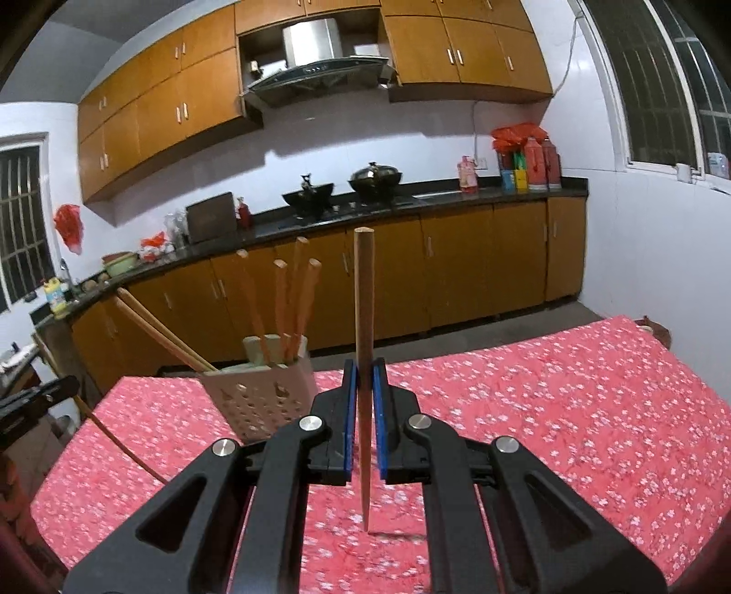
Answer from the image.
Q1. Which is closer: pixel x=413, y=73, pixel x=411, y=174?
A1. Pixel x=413, y=73.

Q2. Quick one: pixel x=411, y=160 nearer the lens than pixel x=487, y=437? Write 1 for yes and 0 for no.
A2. 0

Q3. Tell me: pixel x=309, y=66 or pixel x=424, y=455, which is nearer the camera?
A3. Pixel x=424, y=455.

